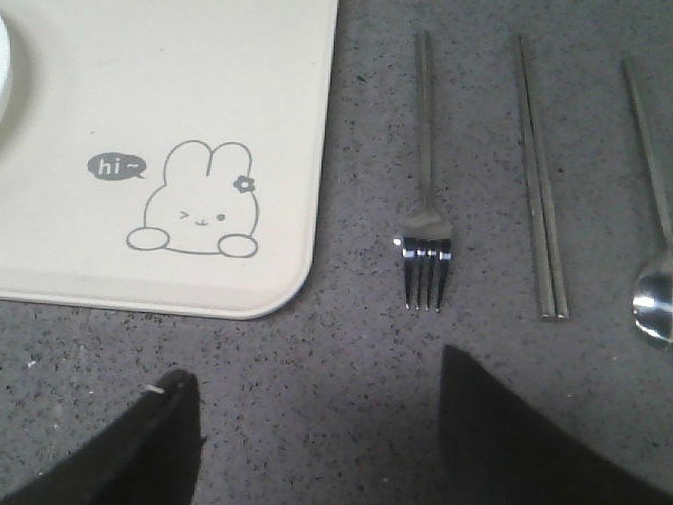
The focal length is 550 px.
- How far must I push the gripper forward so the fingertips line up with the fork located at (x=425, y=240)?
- 0.168 m
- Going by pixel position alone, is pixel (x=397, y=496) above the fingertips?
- no
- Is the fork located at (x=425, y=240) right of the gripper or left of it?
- right
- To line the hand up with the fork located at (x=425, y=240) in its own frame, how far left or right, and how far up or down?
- 0.054 m to the right, then 0.021 m down
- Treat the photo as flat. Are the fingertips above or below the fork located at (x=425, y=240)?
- below
